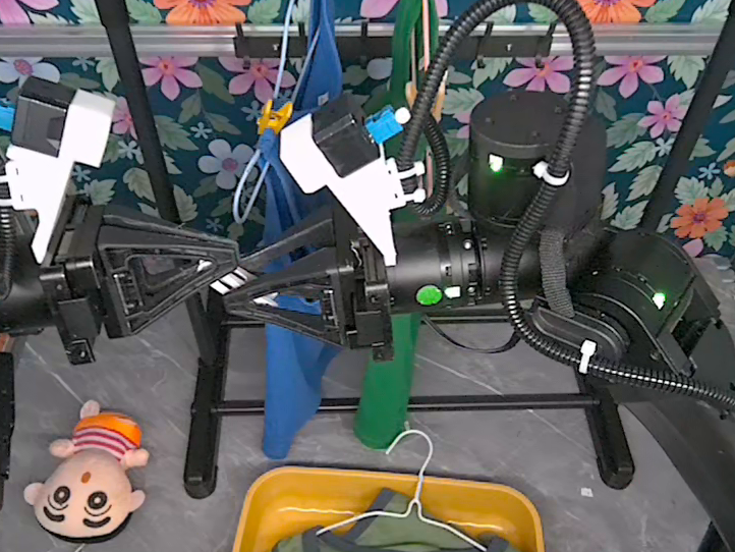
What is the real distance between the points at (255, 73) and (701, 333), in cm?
76.1
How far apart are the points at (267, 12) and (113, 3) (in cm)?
32.7
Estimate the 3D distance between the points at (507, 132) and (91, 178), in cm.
90.2
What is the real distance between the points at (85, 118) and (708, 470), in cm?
39.9
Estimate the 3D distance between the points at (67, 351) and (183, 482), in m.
0.574
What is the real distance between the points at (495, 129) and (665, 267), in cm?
12.4
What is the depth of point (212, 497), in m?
0.969
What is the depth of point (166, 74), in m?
1.005
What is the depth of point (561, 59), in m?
0.997
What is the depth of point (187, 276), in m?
0.454
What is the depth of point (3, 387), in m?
0.445
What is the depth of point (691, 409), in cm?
41.0
